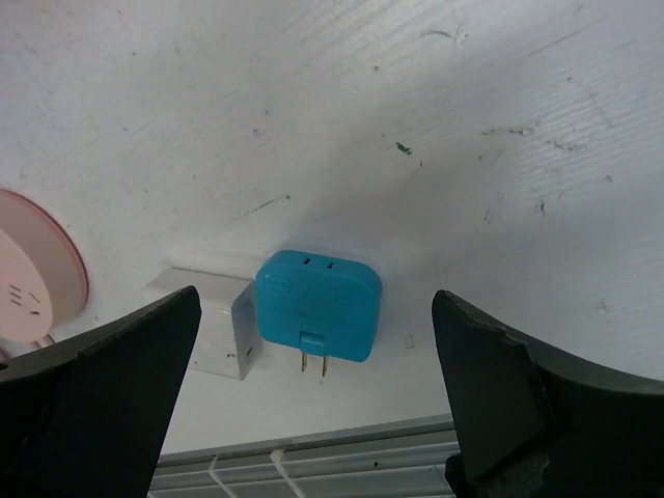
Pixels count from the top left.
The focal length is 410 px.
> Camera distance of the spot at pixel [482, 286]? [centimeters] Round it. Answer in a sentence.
The spot at pixel [482, 286] lies at roughly 20cm from the camera.
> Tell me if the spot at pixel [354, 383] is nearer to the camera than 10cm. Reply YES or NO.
NO
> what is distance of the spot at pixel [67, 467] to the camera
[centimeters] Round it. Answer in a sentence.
The spot at pixel [67, 467] appears at a camera distance of 8cm.
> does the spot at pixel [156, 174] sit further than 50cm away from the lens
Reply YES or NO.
NO
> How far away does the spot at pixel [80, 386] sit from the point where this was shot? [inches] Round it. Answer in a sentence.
From the lens, the spot at pixel [80, 386] is about 3in away.
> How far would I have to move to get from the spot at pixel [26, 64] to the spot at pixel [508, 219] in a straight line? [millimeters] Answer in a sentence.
From the spot at pixel [26, 64] to the spot at pixel [508, 219] it is 253mm.
